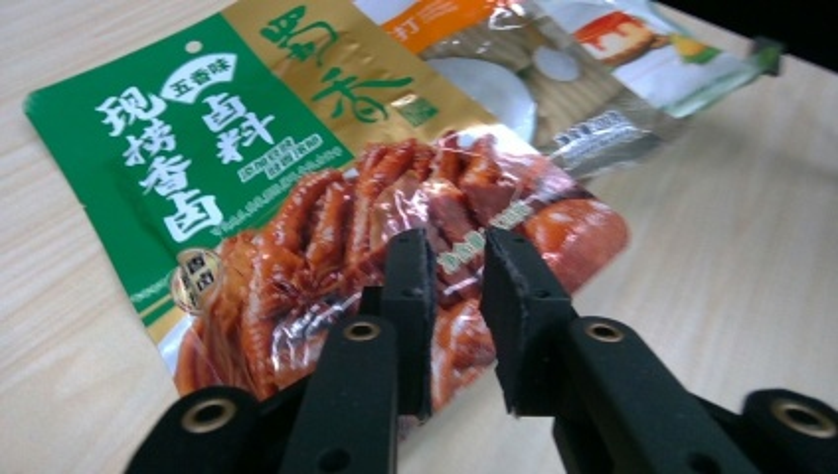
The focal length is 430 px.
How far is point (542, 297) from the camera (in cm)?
7.7
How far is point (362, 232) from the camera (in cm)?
16.2
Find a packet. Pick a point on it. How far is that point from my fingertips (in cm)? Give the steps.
Where the fingertips would meet: at (455, 265), depth ≈ 11.4 cm
Packet: at (287, 145), depth ≈ 18.5 cm
Forward = object depth − fingertip depth = 18.5 − 11.4 = 7.1 cm
Right of the fingertips ≈ -6.7 cm
Down from the fingertips ≈ -4.7 cm
Total distance = √(forward² + right² + down²) = √(7.1² + (-6.7)² + (-4.7)²) = 10.8 cm
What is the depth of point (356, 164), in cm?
17.6
